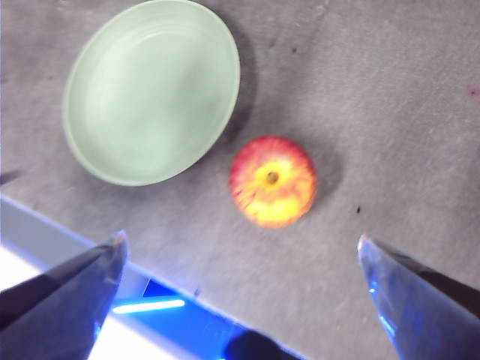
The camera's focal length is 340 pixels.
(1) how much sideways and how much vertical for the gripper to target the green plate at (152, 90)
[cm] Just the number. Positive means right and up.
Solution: [-10.2, 2.8]
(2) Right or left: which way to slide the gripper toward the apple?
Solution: right
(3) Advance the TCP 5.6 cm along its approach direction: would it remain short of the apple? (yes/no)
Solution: yes
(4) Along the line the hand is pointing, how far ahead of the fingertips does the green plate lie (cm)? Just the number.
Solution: 26.8
